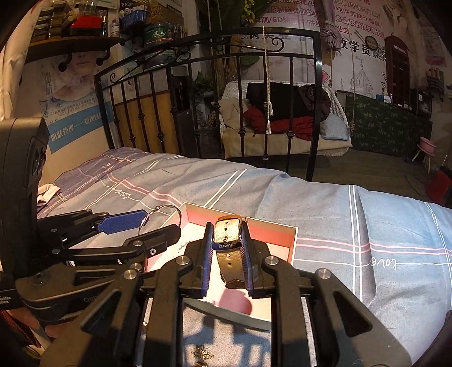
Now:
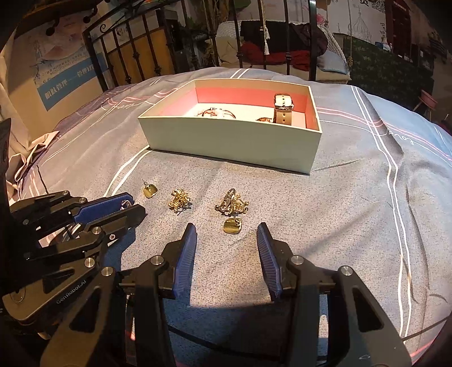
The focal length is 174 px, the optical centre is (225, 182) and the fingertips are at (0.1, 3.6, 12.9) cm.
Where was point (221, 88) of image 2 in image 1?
[211, 216]
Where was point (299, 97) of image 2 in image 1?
[286, 235]
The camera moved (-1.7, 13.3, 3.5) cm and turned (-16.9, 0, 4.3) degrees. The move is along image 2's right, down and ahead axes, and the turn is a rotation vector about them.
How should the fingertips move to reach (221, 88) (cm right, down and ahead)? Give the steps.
Match in image 1: (211, 216)
Lens distortion: too large to triangulate
Estimated depth ≈ 26.8 cm
Right of the camera ≈ -0.6 cm
Down from the camera ≈ -16.1 cm
From the fingertips = (right, down, depth) - fingertips = (-0.6, -16.1, 26.8) - (0.1, 3.6, 12.9) = (-0.7, -19.7, 13.9) cm
Between the fingers? no
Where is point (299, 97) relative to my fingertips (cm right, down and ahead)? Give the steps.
Match in image 1: (286, 235)
Lens distortion: too large to triangulate
Estimated depth ≈ 23.1 cm
Right of the camera ≈ 11.6 cm
Down from the camera ≈ -13.3 cm
From the fingertips = (right, down, depth) - fingertips = (11.6, -13.3, 23.1) - (0.1, 3.6, 12.9) = (11.5, -16.9, 10.2) cm
Between the fingers? no
